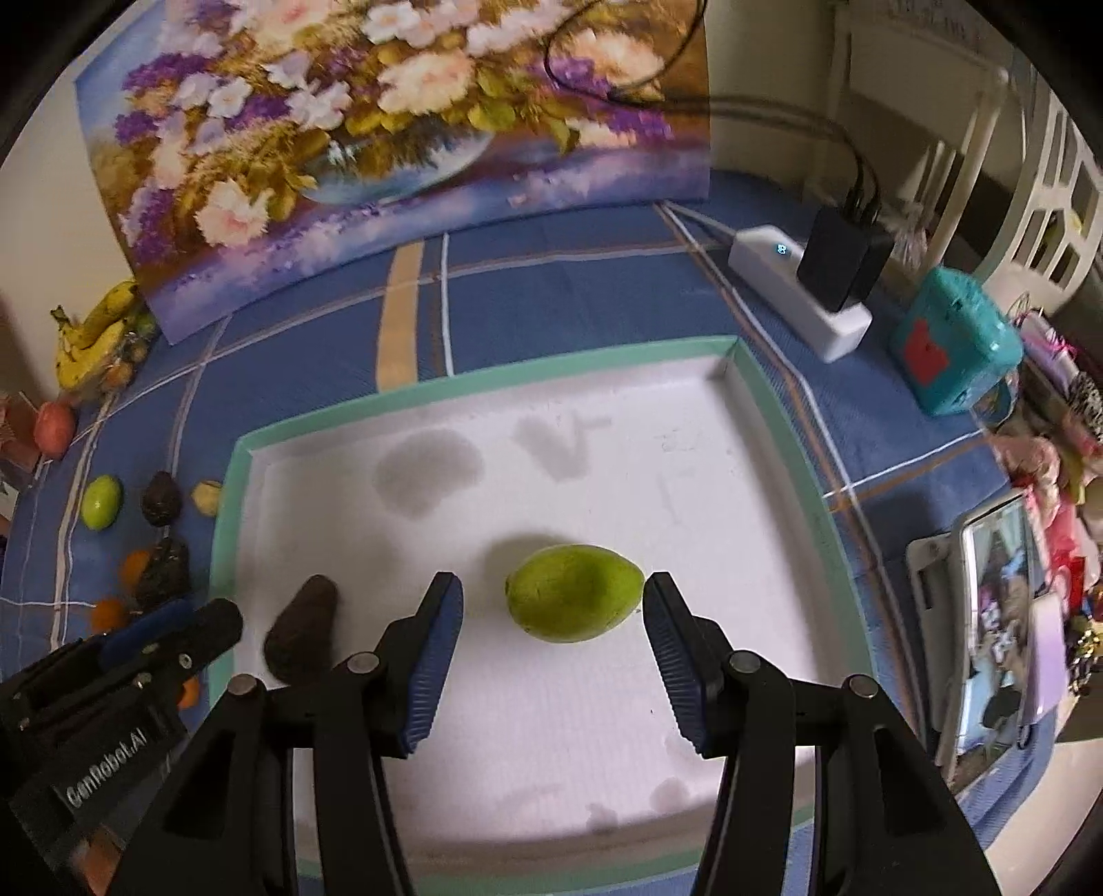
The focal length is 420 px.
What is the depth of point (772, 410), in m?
0.187
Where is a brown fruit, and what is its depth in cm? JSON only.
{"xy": [304, 635], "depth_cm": 15.2}
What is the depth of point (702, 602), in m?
0.170
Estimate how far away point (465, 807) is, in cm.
13.5
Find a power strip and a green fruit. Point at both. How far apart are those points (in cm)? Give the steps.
Power strip: at (800, 290), depth ~ 22.7 cm
Green fruit: at (576, 593), depth ~ 14.5 cm
Gap in the image plane ~ 22.8 cm
Depth gap = 22.7 - 14.5 = 8.2 cm
Total distance = sqrt(gap in the image plane**2 + depth gap**2) = sqrt(22.8**2 + 8.2**2) = 24.2 cm
